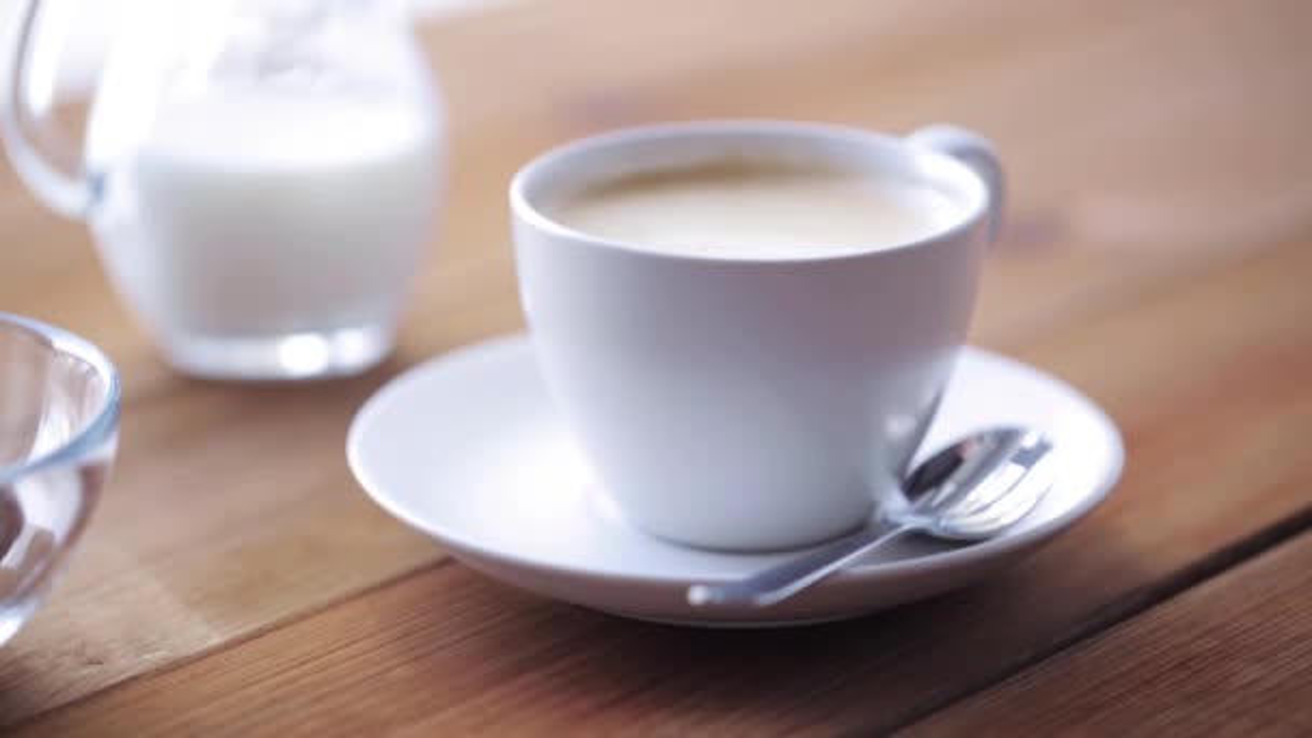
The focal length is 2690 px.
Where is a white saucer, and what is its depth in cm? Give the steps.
Position in the image: (588, 557)
Edges: (354, 473), (1099, 499)
Apparent span = sqrt((1099 - 354)^2 + (499 - 473)^2) = 745 px
Real span ≈ 15.1 cm
Distance from the camera = focal length * real span / apparent span = 2690 * 15.1 / 745 = 54.5 cm
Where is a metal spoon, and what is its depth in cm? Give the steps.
Position in the image: (935, 510)
Edges: (698, 605), (1051, 449)
Apparent span = sqrt((1051 - 698)^2 + (605 - 449)^2) = 386 px
Real span ≈ 7.6 cm
Distance from the camera = focal length * real span / apparent span = 2690 * 7.6 / 386 = 53.0 cm
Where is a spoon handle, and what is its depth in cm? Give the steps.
Position in the image: (790, 572)
Edges: (693, 605), (913, 527)
Apparent span = sqrt((913 - 693)^2 + (605 - 527)^2) = 233 px
Real span ≈ 4.1 cm
Distance from the camera = focal length * real span / apparent span = 2690 * 4.1 / 233 = 47.3 cm
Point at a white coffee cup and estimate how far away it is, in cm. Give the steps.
Position in the image: (752, 337)
Edges: (549, 380), (976, 285)
Apparent span = sqrt((976 - 549)^2 + (380 - 285)^2) = 437 px
Real span ≈ 8.4 cm
Distance from the camera = focal length * real span / apparent span = 2690 * 8.4 / 437 = 51.7 cm
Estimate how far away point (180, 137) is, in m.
0.609
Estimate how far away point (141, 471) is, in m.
0.573
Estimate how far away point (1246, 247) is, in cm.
68.6
